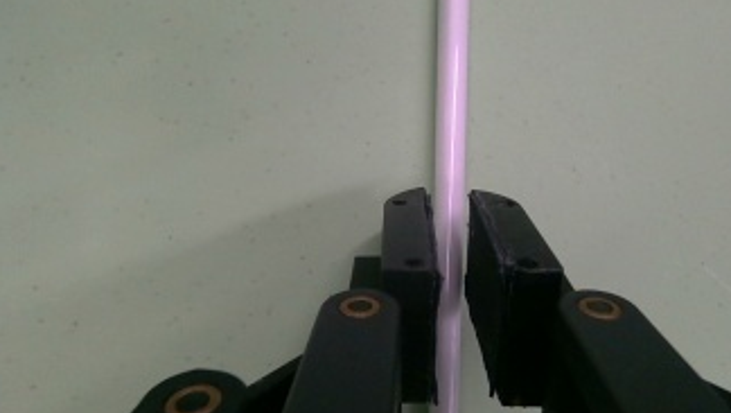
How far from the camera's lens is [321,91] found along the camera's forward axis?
11.5 cm

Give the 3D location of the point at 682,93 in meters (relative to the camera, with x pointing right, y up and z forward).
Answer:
(0.099, 0.035, 0.147)

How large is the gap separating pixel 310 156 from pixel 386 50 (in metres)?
0.035

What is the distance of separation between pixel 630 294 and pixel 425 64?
8.0 centimetres

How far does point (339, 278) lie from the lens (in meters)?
0.105

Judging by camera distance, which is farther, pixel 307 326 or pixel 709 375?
pixel 709 375

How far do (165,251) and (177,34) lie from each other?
4.8 cm

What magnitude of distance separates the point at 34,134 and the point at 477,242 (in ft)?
0.282

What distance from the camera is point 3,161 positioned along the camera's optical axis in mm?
95

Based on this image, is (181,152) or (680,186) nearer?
(181,152)

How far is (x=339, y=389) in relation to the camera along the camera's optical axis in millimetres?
54

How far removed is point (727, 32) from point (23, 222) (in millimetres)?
208

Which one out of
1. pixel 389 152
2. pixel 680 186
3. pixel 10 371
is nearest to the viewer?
pixel 10 371

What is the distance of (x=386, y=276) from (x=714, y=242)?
4.61 inches

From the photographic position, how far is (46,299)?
0.091 m

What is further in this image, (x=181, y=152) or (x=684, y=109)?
(x=684, y=109)

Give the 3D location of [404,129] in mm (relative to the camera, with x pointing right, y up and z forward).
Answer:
(10, 18, 119)

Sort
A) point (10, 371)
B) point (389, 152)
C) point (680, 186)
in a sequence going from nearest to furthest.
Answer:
point (10, 371) → point (389, 152) → point (680, 186)

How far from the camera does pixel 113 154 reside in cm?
10.0

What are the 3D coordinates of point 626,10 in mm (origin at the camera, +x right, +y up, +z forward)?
(82, 62, 150)

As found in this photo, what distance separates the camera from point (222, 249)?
0.330 feet

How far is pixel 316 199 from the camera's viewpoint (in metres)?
0.108

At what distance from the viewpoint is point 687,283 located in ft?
0.422
